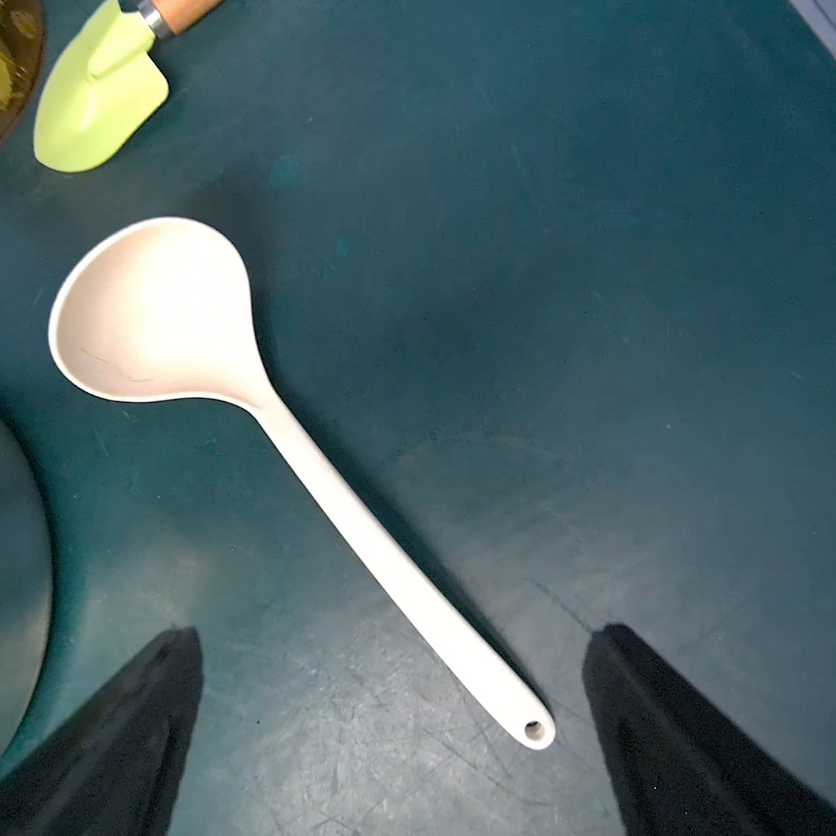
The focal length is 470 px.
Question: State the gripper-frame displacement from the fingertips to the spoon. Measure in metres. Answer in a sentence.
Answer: In gripper coordinates, the offset from the fingertips to the spoon is 0.113 m to the left, 0.019 m up and 0.151 m forward.

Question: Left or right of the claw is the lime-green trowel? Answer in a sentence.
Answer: Relative to my fingers, the lime-green trowel is on my left.

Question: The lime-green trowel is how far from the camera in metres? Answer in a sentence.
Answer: From where the picture was taken, the lime-green trowel is about 0.276 m away.

